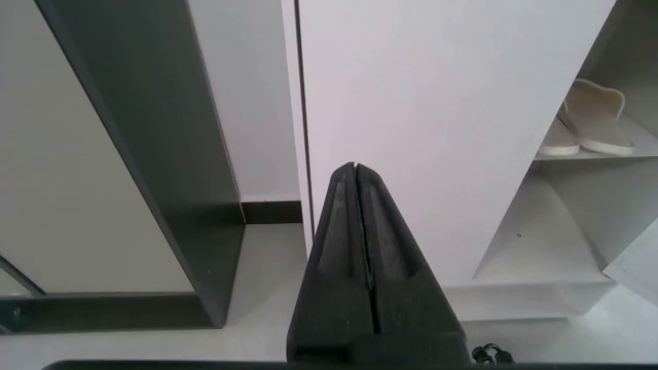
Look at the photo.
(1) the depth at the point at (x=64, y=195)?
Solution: approx. 422 millimeters
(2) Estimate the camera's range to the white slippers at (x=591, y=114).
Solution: approx. 532 millimeters
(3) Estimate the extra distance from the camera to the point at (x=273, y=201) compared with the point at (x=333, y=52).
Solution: approx. 566 millimeters
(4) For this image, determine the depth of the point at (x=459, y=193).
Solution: approx. 436 millimeters
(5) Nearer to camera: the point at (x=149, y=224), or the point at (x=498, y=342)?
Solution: the point at (x=149, y=224)
